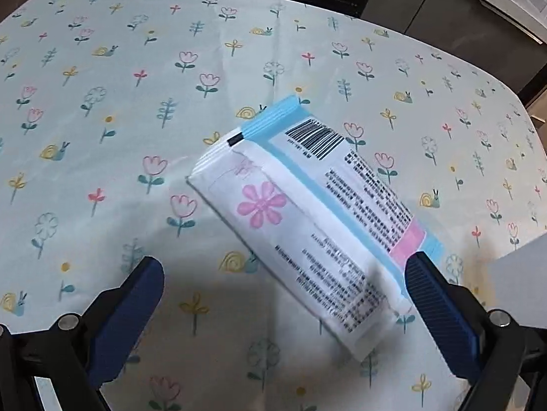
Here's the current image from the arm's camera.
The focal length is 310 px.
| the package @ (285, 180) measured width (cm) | 7 |
